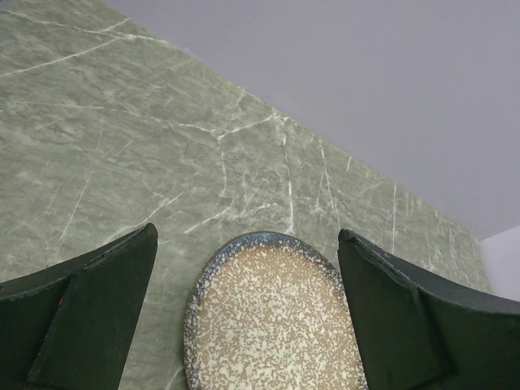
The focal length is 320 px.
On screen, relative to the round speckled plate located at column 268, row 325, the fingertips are higher.
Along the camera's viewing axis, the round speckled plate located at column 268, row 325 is 15.1 inches out.
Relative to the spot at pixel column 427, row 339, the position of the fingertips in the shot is higher.
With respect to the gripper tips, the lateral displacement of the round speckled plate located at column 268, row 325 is 0.7 inches right.
